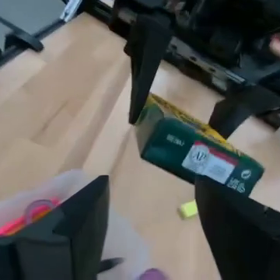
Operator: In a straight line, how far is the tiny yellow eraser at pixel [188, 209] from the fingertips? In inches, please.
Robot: approximately 11.3 in
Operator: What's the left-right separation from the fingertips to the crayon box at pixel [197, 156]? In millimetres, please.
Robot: 28 mm to the right
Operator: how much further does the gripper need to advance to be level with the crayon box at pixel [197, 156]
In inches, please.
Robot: approximately 1.3 in
